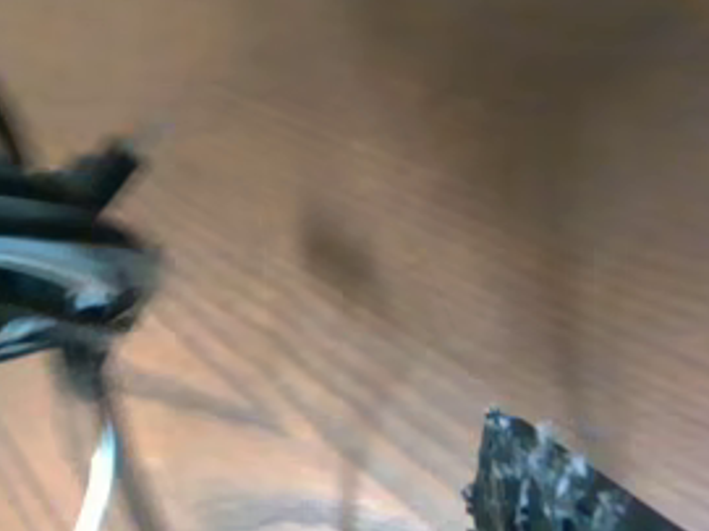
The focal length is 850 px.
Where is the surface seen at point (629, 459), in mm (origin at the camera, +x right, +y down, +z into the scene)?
(68, 49, 240)

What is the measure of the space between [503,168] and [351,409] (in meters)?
0.090

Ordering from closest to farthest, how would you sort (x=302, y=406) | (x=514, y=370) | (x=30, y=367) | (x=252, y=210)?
1. (x=514, y=370)
2. (x=302, y=406)
3. (x=252, y=210)
4. (x=30, y=367)

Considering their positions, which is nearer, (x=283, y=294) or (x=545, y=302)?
(x=545, y=302)

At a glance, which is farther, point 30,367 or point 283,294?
point 30,367

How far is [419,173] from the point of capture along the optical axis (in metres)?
0.295

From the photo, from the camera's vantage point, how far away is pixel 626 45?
0.276m

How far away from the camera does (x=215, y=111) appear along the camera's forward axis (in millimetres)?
352

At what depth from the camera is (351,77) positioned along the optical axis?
322 millimetres

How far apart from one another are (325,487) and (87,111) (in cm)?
22.1

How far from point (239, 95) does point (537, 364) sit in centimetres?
16.5

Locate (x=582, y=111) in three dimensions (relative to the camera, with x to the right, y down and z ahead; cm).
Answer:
(6.7, -4.7, 27.6)

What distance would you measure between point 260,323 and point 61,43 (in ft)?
0.705

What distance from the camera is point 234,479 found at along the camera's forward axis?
0.292 m

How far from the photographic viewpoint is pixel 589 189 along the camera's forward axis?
0.875 feet

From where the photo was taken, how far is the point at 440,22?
31.0cm

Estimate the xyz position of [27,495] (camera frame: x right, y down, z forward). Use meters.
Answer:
(-0.133, 0.095, 0.334)

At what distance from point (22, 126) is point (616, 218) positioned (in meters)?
0.294

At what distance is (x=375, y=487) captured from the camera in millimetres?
268

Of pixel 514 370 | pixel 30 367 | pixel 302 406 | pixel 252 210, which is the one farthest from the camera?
pixel 30 367

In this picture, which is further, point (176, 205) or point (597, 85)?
point (176, 205)

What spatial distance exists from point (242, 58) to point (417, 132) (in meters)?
0.095

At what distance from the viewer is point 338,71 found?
1.069ft
